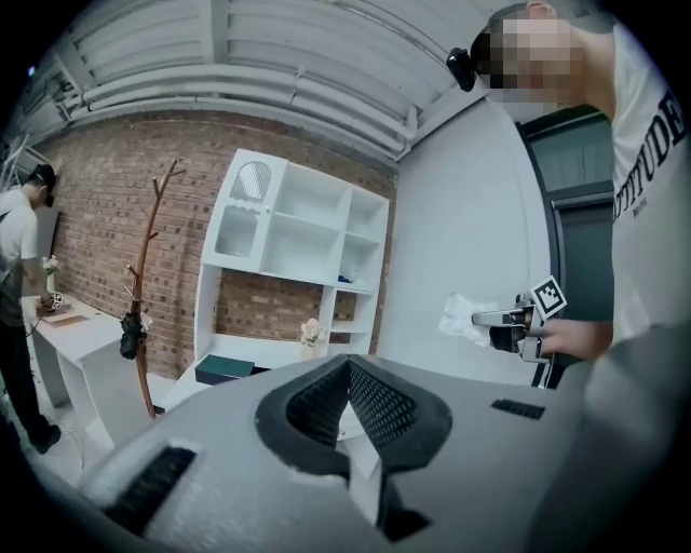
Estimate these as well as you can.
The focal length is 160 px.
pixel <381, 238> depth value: 105.4 cm.
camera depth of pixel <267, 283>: 104.1 cm.
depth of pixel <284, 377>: 7.5 cm.
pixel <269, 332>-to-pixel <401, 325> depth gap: 17.8 cm.
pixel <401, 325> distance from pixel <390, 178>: 140.9 cm.
